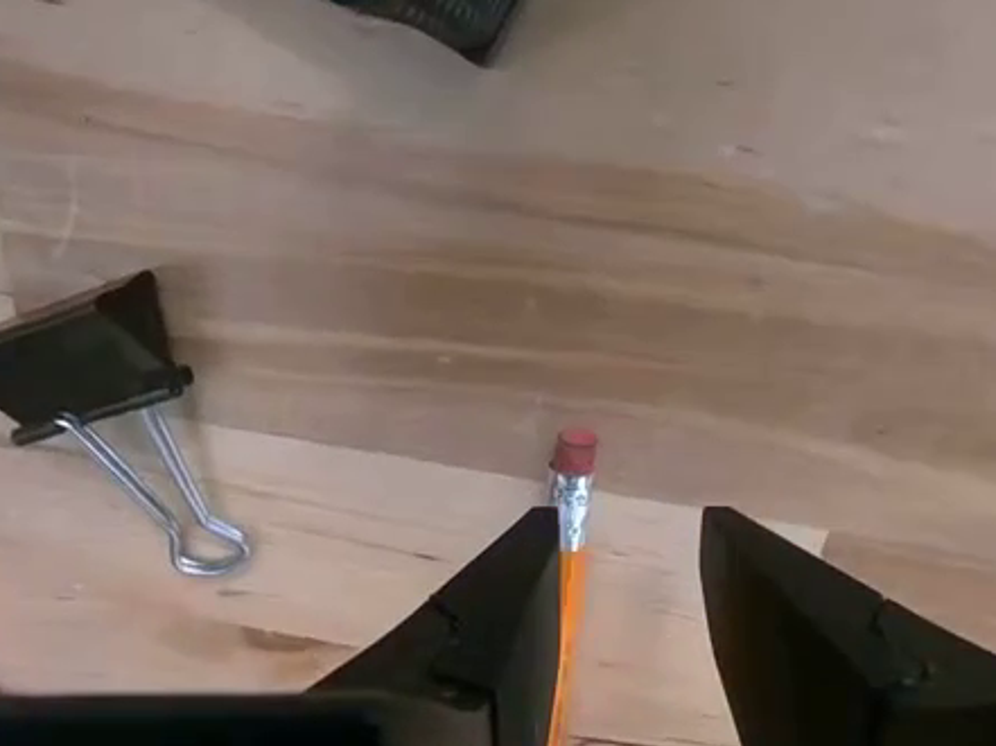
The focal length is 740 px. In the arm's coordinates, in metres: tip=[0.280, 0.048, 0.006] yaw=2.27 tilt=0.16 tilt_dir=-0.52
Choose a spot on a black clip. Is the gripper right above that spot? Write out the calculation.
Black clip: at (84, 360)
Going straight down, the gripper lands at: (648, 480)
Error right in the image ≈ -0.088 m
Error up in the image ≈ 0.023 m
Image right, in the arm's axes = (cos(yaw), sin(yaw)) = (cos(2.27), sin(2.27)) = (-0.644, 0.765)
Image up, in the arm's axes = (-sin(yaw), cos(yaw)) = (-0.765, -0.644)
Move = error right * image right + error up * image up = -0.088 * (-0.644, 0.765) + 0.023 * (-0.765, -0.644) = (0.039, -0.082) m
New position = tip + move = (0.280, 0.048) + (0.039, -0.082) = (0.319, -0.034) m
Distance to move = sqrt(0.039^2 + (-0.082)^2) = 0.091 m
Lined up (within 0.02 m)? 0.091 >= 0.02, so no
